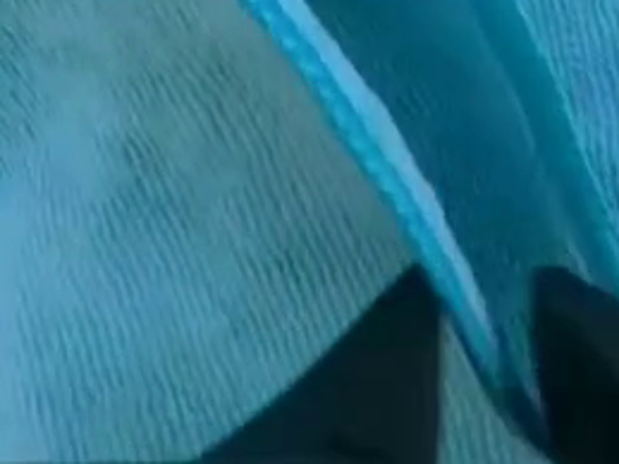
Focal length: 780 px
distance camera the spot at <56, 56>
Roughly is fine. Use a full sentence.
The camera sees the spot at <56, 56> at a depth of 14 cm.
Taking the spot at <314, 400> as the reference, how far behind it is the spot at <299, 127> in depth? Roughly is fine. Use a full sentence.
Subtracting the depth of the spot at <314, 400> from that of the spot at <299, 127> gives 6 cm.
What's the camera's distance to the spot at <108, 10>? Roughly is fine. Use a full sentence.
The distance from the camera to the spot at <108, 10> is 14 cm.
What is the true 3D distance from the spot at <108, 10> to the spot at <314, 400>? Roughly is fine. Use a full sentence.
The estimated distance from the spot at <314, 400> to the spot at <108, 10> is 10 cm.
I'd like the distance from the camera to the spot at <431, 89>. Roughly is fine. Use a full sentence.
Along the camera's viewing axis, the spot at <431, 89> is 13 cm out.
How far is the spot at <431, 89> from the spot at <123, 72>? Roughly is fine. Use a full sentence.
Measured point to point, the spot at <431, 89> and the spot at <123, 72> are 6 cm apart.
